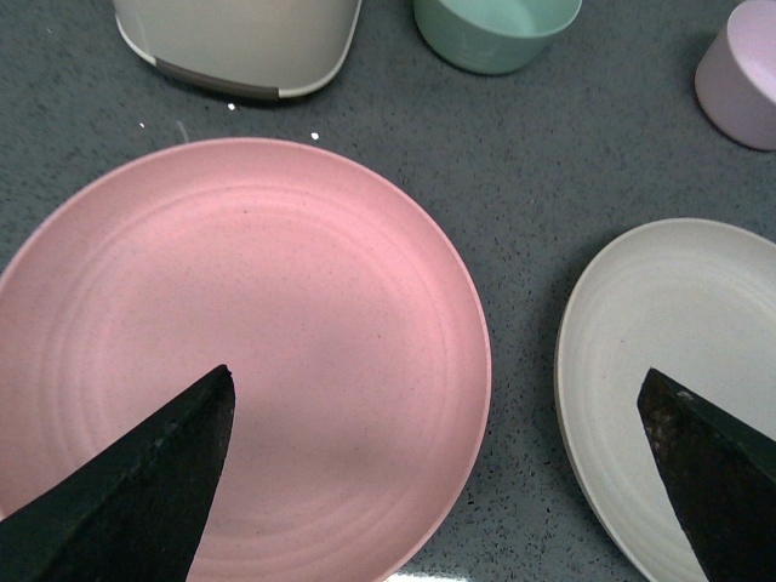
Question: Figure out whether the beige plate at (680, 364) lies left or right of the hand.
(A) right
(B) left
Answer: (A) right

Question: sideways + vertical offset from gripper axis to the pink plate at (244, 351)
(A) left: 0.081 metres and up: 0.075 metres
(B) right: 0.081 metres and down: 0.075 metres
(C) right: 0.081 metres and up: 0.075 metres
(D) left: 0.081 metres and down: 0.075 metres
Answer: (D) left: 0.081 metres and down: 0.075 metres

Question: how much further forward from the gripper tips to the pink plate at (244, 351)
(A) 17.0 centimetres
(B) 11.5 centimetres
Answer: (B) 11.5 centimetres

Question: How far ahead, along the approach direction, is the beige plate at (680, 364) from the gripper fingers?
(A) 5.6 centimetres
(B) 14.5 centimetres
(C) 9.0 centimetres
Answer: (B) 14.5 centimetres

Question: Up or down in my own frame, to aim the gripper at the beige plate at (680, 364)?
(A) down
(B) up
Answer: (A) down

